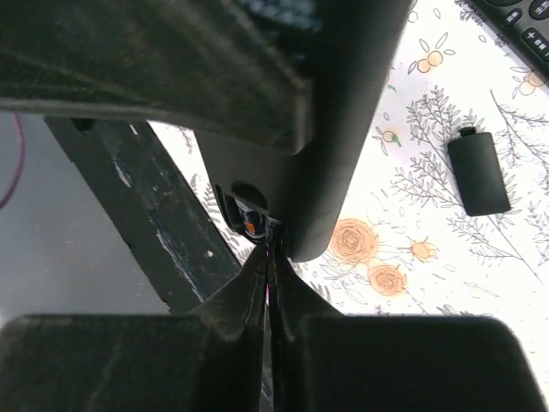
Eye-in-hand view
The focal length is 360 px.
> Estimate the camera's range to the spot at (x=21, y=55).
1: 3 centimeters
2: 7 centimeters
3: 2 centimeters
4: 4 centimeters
2
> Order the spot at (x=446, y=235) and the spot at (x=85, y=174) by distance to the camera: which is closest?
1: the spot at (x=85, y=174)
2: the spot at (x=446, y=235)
2
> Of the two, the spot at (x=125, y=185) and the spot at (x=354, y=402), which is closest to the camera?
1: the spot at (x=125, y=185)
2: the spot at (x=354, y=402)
2
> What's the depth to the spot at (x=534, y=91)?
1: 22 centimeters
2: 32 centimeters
1
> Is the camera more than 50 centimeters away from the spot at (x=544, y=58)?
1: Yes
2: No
2
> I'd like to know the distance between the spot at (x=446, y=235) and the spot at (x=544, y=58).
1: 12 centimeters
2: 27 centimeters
1
